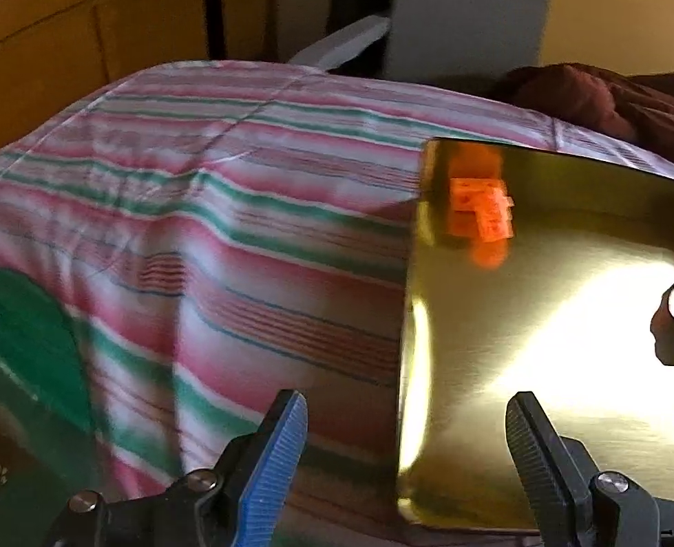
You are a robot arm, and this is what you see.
front-most of pixel [575, 459], pixel [80, 375]: pixel [575, 459]
pixel [623, 252] camera distance (centimeters): 28.3
camera-nearest of pixel [205, 206] and pixel [661, 445]: pixel [661, 445]
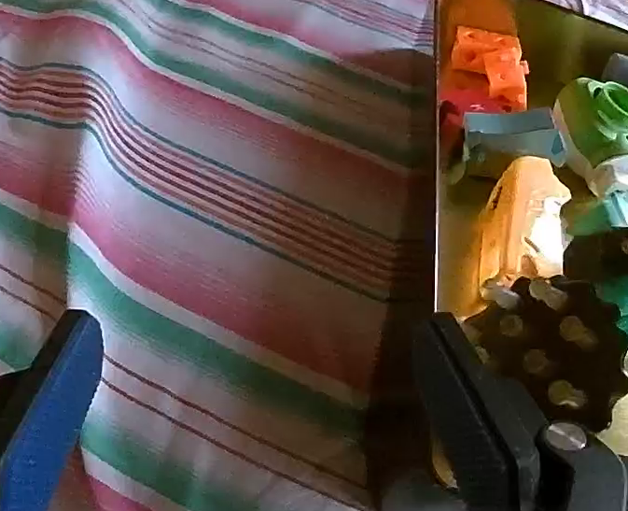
front-most of pixel [357, 154], pixel [80, 217]: pixel [80, 217]
pixel [94, 97] camera distance (centimeters): 23.3
camera-nearest of pixel [189, 106] and pixel [331, 2]: pixel [189, 106]
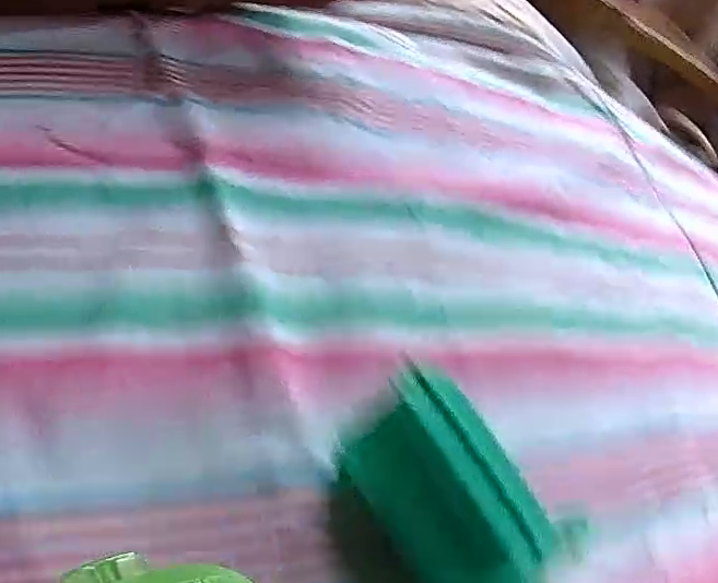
front-most of pixel [525, 80], pixel [282, 193]: pixel [282, 193]
pixel [321, 224] camera distance (centimeters): 22.7
camera-nearest of pixel [668, 147] and pixel [328, 377]: pixel [328, 377]
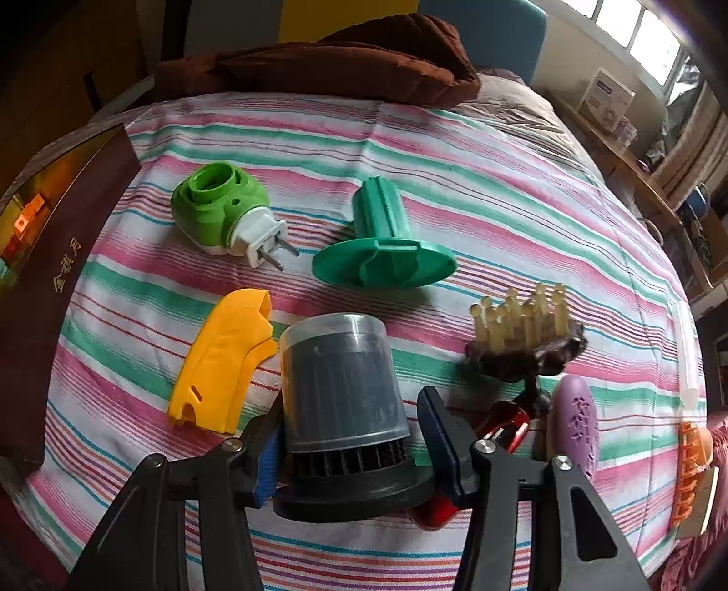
front-most of pixel [125, 268], pixel [370, 138]: pixel [125, 268]
pixel [376, 414] camera distance (centimeters): 8.8
camera-nearest of pixel [224, 528] and pixel [220, 119]: pixel [224, 528]
